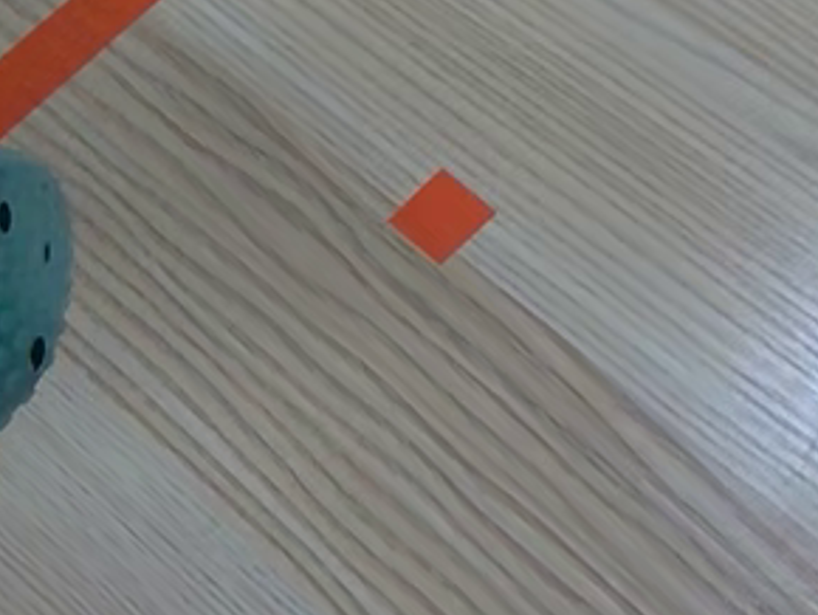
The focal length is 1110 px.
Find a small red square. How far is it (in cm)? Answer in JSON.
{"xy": [441, 218], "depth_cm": 28.7}
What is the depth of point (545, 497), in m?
0.26
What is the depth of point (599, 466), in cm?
26.0
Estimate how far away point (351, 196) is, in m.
0.29
